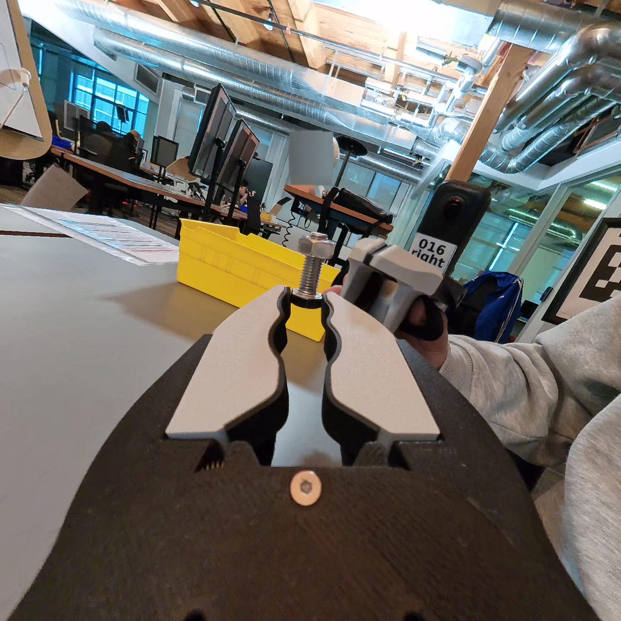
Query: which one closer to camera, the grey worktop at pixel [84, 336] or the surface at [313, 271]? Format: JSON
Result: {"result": "surface at [313, 271]"}
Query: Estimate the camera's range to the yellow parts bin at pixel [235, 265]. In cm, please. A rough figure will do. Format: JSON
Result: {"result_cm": 41}
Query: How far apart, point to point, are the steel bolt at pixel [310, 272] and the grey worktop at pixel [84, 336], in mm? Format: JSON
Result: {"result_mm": 244}
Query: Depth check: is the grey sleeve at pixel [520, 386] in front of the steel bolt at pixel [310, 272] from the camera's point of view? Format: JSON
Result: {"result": false}
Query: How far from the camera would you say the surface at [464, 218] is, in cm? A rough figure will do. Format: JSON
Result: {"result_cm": 23}
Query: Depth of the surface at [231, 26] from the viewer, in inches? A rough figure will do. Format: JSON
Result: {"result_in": 160}
